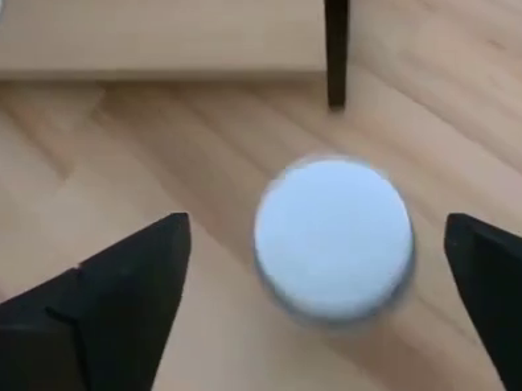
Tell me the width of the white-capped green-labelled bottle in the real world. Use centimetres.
That'd be about 5.0 centimeters.

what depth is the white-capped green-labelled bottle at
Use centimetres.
It's about 13.6 centimeters away.

